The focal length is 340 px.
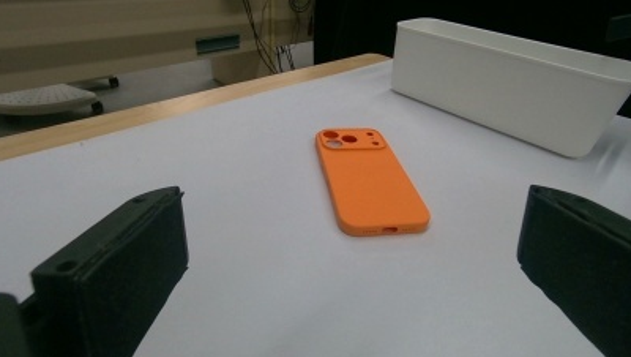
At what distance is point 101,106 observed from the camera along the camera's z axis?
1.712m

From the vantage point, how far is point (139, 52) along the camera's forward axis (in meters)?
1.324

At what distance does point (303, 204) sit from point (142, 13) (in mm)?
1320

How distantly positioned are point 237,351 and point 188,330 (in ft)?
0.102

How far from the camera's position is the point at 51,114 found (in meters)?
1.631

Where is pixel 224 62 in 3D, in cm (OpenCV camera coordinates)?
(-53.3, -68.2, 200.8)

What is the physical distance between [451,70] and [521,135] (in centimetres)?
11.6

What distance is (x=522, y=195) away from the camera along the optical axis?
32.2 cm

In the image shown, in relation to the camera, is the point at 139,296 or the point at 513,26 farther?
the point at 513,26

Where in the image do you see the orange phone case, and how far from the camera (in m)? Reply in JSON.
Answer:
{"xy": [371, 177], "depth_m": 0.310}

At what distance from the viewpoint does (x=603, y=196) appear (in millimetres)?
328

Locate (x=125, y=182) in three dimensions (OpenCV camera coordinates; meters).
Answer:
(-0.166, 0.003, 0.298)

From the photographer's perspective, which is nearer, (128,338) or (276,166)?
(128,338)

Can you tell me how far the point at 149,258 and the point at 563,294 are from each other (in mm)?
86

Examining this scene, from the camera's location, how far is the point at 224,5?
4.753ft

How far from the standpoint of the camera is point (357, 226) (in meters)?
0.259

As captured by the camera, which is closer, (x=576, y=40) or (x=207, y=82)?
(x=576, y=40)

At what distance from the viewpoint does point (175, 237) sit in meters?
0.083
